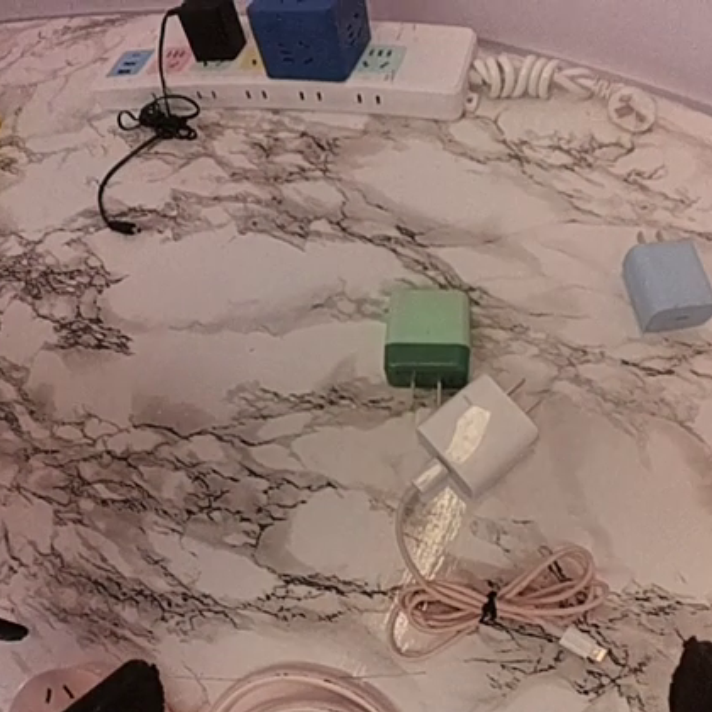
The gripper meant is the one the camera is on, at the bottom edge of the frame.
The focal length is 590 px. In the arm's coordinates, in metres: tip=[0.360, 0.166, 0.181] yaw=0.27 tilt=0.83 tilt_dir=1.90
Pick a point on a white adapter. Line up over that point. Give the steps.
White adapter: pixel (480, 433)
Where the gripper would land: (434, 652)
Gap right in the image ≈ 0.024 m
Gap up in the image ≈ 0.097 m
Image right, in the arm's axes = (cos(yaw), sin(yaw)) = (cos(0.27), sin(0.27)) = (0.964, 0.267)
Image up, in the arm's axes = (-sin(yaw), cos(yaw)) = (-0.267, 0.964)
Move = gap right × image right + gap up × image up = 0.024 × (0.964, 0.267) + 0.097 × (-0.267, 0.964) = (-0.003, 0.100) m
Target = tip + move = (0.360, 0.166) + (-0.003, 0.100) = (0.357, 0.266) m
Length of the move = √((-0.003)² + 0.100²) = 0.100 m
Already lined up (within 0.02 m)? 0.100 ≥ 0.02, so no
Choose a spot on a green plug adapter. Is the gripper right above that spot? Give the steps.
Green plug adapter: pixel (428, 338)
Where the gripper would land: (434, 652)
Gap right in the image ≈ 0.001 m
Gap up in the image ≈ 0.145 m
Image right, in the arm's axes = (cos(yaw), sin(yaw)) = (cos(0.27), sin(0.27)) = (0.964, 0.267)
Image up, in the arm's axes = (-sin(yaw), cos(yaw)) = (-0.267, 0.964)
Move = gap right × image right + gap up × image up = 0.001 × (0.964, 0.267) + 0.145 × (-0.267, 0.964) = (-0.038, 0.140) m
Target = tip + move = (0.360, 0.166) + (-0.038, 0.140) = (0.322, 0.306) m
Length of the move = √((-0.038)² + 0.140²) = 0.145 m
Lined up (within 0.02 m)? 0.145 ≥ 0.02, so no
